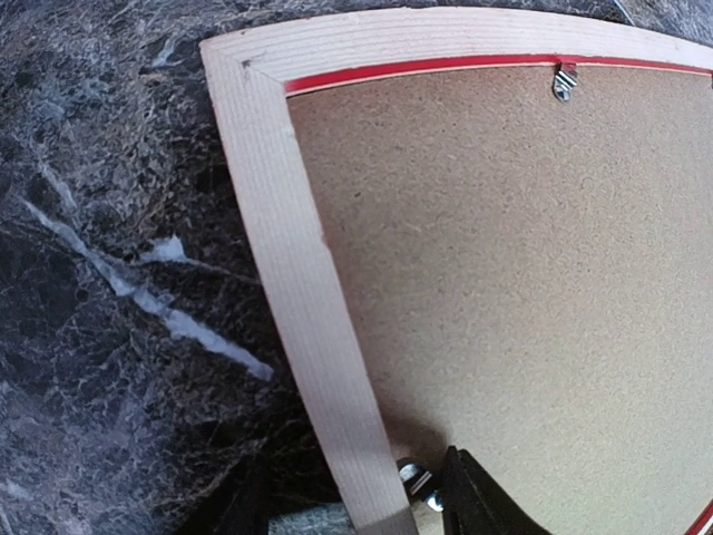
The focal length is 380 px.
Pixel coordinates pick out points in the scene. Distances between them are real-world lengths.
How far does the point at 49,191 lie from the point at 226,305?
0.196 feet

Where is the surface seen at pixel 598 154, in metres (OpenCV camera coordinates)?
(0.097, -0.044, 0.120)

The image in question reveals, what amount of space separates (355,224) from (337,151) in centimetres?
2.0

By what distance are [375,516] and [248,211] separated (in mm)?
84

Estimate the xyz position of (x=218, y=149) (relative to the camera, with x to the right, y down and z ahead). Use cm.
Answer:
(-3.3, -3.0, 9.1)

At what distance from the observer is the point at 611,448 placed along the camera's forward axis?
125mm

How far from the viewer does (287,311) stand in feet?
0.266

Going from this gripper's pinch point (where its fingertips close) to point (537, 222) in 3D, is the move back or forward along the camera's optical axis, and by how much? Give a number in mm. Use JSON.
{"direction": "forward", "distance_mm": 20}

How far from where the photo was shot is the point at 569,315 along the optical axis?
4.57 inches

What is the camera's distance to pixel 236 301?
9.3cm

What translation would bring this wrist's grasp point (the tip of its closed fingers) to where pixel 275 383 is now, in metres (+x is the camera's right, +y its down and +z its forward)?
(-0.021, -0.024, 0.004)

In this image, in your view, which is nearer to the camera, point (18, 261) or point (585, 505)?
point (18, 261)

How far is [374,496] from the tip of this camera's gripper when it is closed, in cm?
0.9

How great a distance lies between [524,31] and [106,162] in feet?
0.425

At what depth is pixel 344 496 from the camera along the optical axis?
0.085m

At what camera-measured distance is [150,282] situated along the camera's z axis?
0.289 ft

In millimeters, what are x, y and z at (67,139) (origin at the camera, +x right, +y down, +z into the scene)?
(-76, -35, 81)

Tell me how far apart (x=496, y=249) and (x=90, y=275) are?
11.4 centimetres

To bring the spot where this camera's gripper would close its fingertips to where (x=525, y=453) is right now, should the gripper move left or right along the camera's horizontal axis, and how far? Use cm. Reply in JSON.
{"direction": "right", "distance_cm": 6.0}

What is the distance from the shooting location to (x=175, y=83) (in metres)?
0.088

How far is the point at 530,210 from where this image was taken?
11.1cm

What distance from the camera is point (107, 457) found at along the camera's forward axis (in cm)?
8.5

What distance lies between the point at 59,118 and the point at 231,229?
2.42 inches

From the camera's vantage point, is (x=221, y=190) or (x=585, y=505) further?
(x=585, y=505)

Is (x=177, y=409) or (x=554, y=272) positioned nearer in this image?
(x=177, y=409)
